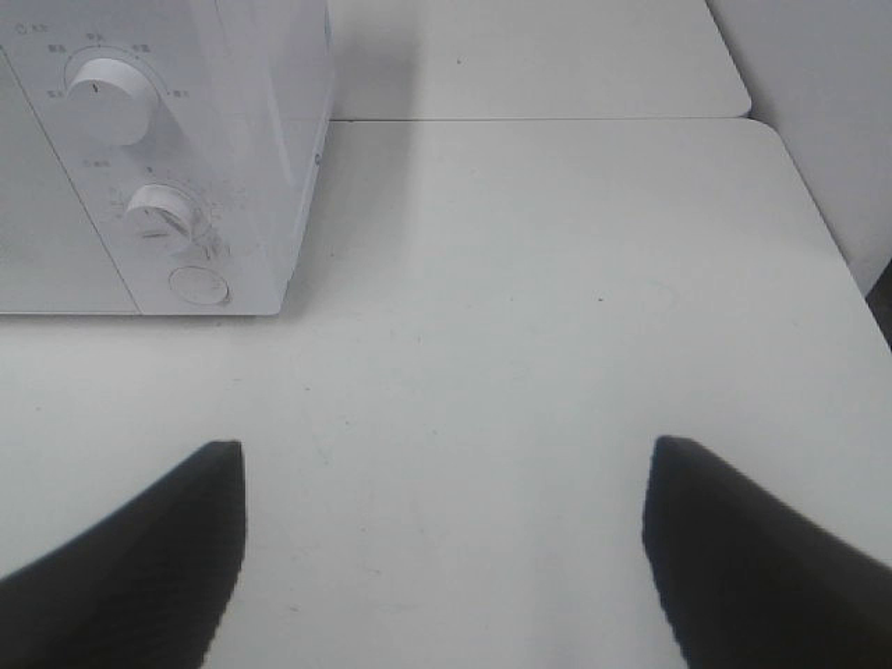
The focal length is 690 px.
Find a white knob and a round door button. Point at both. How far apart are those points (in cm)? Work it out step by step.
White knob: at (116, 101), depth ≈ 32.2 cm
Round door button: at (200, 286), depth ≈ 44.3 cm
Gap in the image plane ≈ 8.1 cm
Depth gap = 44.3 - 32.2 = 12.1 cm
Straight-line distance = √(gap in the image plane² + depth gap²) = √(8.1² + 12.1²) = 14.6 cm
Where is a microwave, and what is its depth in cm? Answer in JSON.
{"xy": [165, 121], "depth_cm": 34.9}
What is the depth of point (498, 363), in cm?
45.9
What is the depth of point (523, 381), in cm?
44.9
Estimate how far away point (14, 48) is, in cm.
32.0
